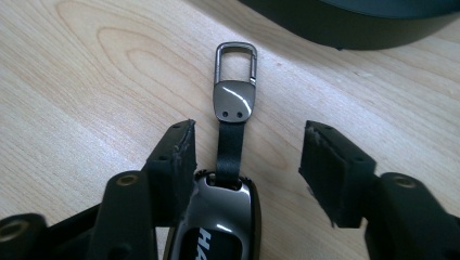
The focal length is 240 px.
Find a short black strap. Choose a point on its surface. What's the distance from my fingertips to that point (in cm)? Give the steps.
Where the fingertips would meet: at (248, 143), depth ≈ 11.2 cm
Short black strap: at (230, 129), depth ≈ 9.6 cm
Ahead = object depth - fingertip depth = 9.6 - 11.2 = -1.6 cm
Right of the fingertips ≈ -0.8 cm
Down from the fingertips ≈ -0.7 cm
Distance = √(ahead² + right² + down²) = √((-1.6)² + (-0.8)² + (-0.7)²) = 1.9 cm
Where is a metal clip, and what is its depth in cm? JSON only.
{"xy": [233, 96], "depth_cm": 9.7}
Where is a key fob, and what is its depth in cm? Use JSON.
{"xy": [216, 234], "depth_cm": 8.5}
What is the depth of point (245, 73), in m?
0.124
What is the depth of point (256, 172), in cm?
11.8
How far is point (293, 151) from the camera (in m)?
0.119
